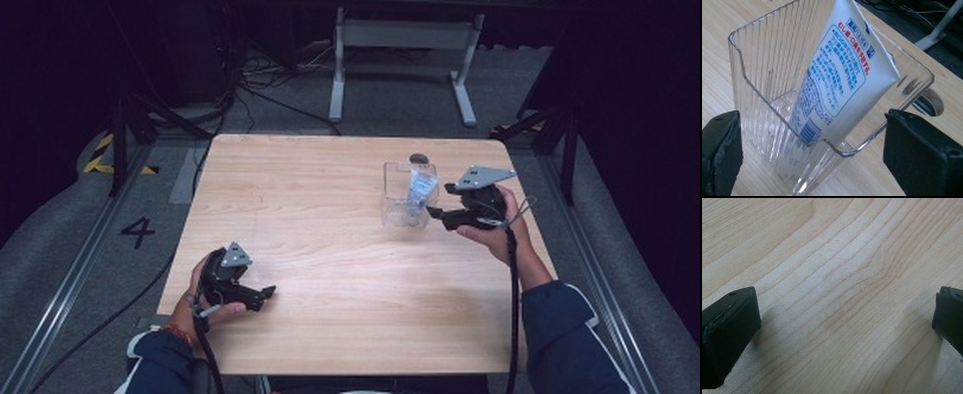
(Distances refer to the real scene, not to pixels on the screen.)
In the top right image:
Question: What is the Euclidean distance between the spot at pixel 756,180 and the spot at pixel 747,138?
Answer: ~4.0 cm

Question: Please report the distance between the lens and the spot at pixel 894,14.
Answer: 171.7 cm.

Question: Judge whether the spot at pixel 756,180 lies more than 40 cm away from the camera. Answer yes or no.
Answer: no

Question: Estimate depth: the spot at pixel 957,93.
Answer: It's roughly 37.6 cm from the lens.

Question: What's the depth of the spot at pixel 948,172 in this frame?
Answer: Maybe 7.1 cm.

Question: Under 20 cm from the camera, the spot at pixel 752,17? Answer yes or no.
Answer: no

